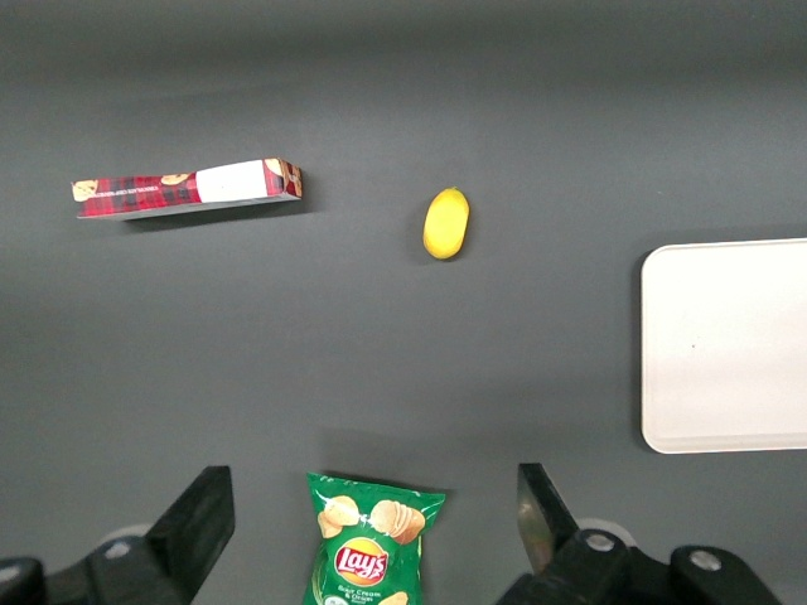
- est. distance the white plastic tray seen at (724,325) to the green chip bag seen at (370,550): 52.5 cm
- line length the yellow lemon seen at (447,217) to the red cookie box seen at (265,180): 20.7 cm
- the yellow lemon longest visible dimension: 8.2 cm
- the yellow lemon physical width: 4.9 cm
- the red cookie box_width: 4.1 cm
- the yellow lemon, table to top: 4.1 cm
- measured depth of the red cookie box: 53.2 cm
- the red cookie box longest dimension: 24.4 cm
